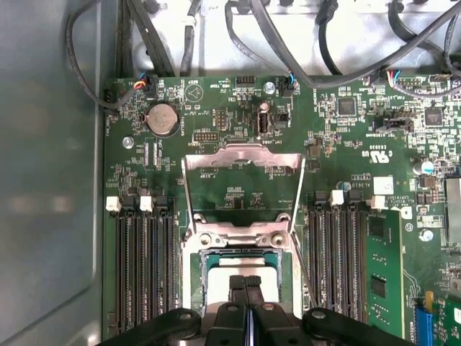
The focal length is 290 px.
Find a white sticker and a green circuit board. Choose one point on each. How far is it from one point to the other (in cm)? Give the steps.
White sticker: pixel (383, 184), depth ≈ 18.7 cm
Green circuit board: pixel (364, 136), depth ≈ 18.9 cm
Offset in the image plane ≈ 3.4 cm
Depth offset = 18.9 - 18.7 = 0.2 cm
Total distance = √(offset in the image plane² + depth offset²) = √(3.4² + 0.2²) = 3.4 cm
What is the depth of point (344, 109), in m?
0.190
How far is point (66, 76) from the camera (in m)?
0.152
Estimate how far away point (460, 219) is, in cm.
17.6
